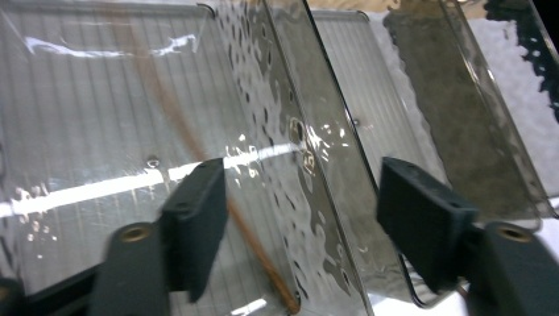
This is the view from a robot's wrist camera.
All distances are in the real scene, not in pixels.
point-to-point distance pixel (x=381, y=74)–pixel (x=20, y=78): 0.306 m.
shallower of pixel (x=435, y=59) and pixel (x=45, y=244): Pixel (x=45, y=244).
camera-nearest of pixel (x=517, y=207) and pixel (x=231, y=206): Pixel (x=231, y=206).
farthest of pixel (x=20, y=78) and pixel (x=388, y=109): Pixel (x=388, y=109).
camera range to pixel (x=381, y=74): 0.311 m.
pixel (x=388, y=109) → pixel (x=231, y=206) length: 0.196 m.
